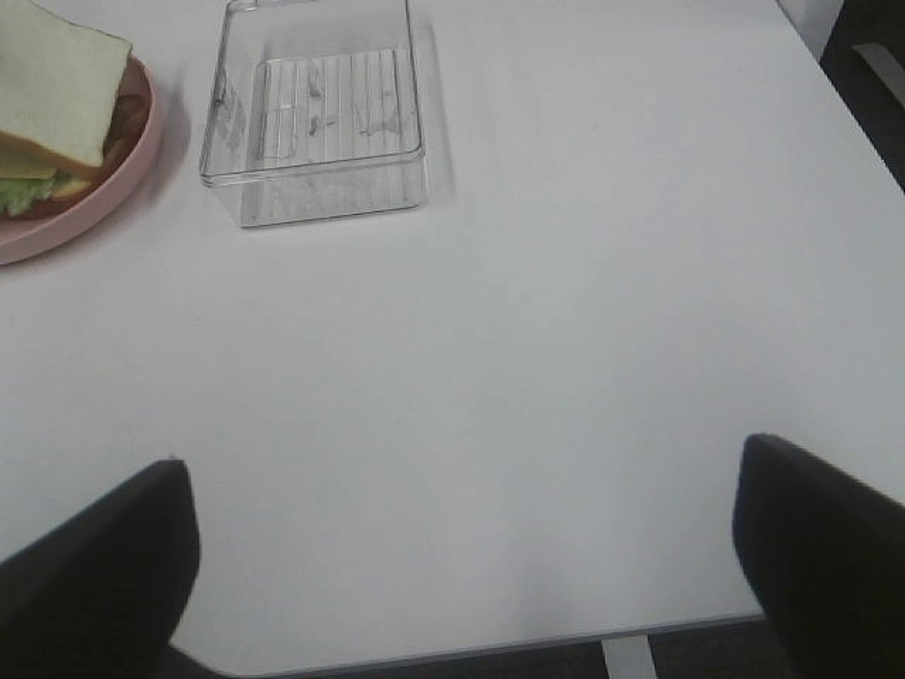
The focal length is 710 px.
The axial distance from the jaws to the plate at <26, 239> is 12.3 in.
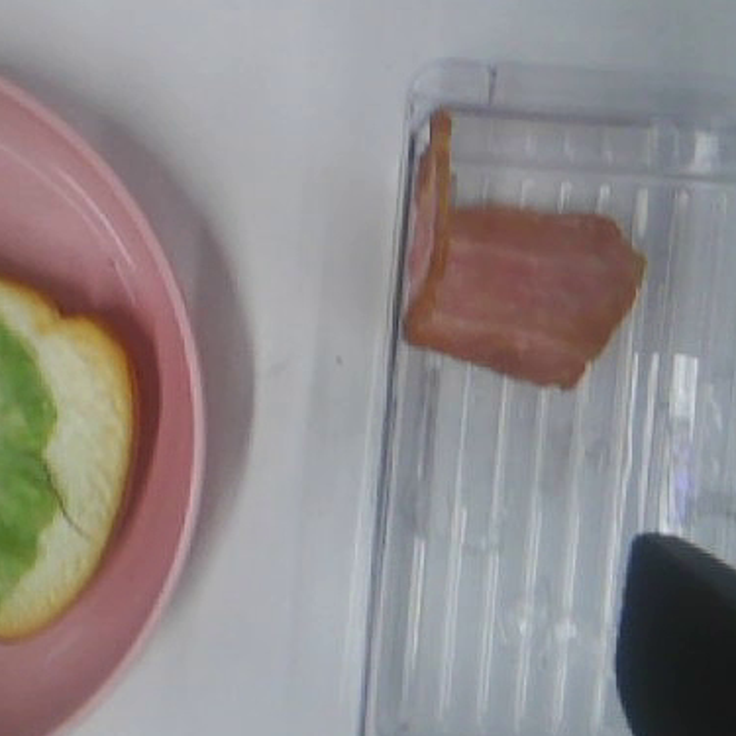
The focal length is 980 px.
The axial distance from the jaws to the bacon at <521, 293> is 6.6 in.
